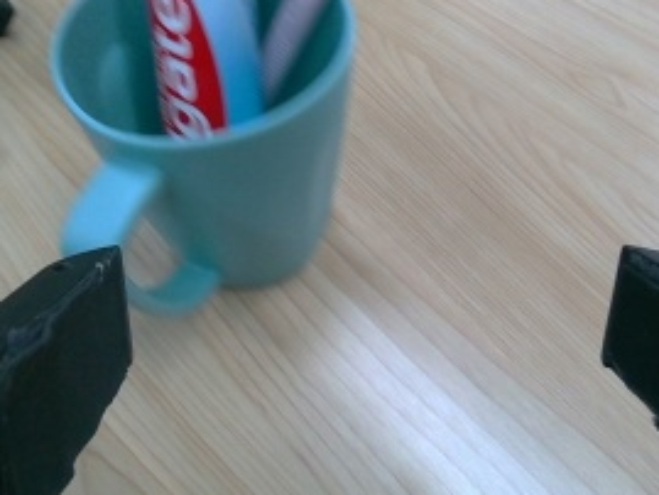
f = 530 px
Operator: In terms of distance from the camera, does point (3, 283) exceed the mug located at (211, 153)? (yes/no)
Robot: Yes
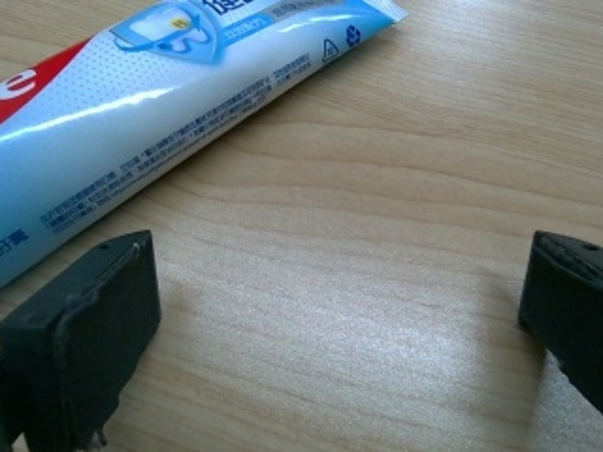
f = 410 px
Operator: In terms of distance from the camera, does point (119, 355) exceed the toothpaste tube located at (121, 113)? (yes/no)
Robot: No
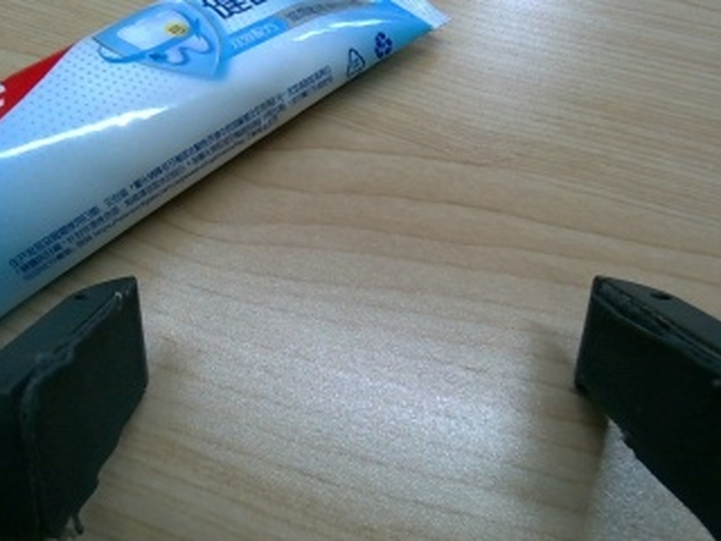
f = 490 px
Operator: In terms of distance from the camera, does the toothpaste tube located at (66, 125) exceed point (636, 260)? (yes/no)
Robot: No
